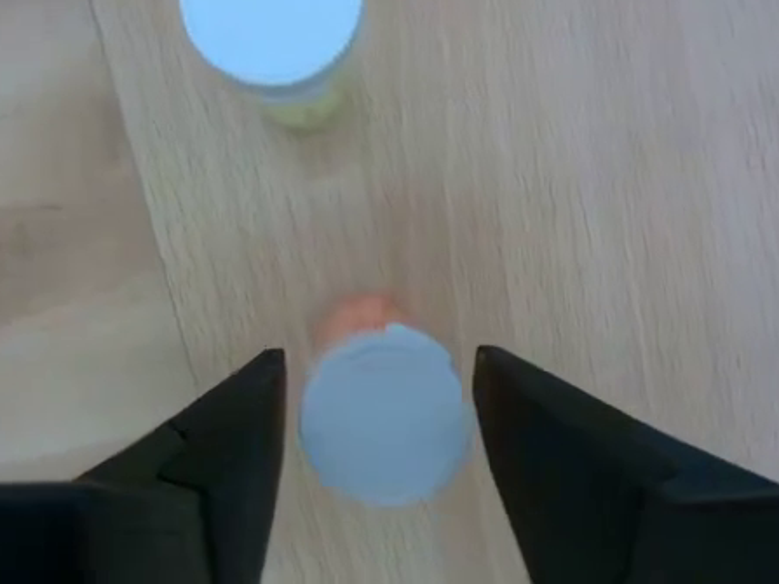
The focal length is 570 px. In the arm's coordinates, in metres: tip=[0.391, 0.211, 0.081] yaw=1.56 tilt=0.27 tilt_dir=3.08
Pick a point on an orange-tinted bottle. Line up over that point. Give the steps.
Orange-tinted bottle: pixel (379, 414)
Where the gripper would land: (379, 373)
Offset right in the picture ≈ -0.002 m
Offset up in the picture ≈ 0.001 m
Picture right, in the arm's axes = (cos(yaw), sin(yaw)) = (cos(1.56), sin(1.56)) = (0.011, 1.000)
Picture up, in the arm's axes = (-sin(yaw), cos(yaw)) = (-1.000, 0.011)
Move = offset right × picture right + offset up × picture up = -0.002 × (0.011, 1.000) + 0.001 × (-1.000, 0.011) = (-0.001, -0.002) m
New position = tip + move = (0.391, 0.211) + (-0.001, -0.002) = (0.390, 0.209) m
Distance to move = √((-0.001)² + (-0.002)²) = 0.002 m
Lined up before the move (within 0.02 m)? 0.002 < 0.02, so yes
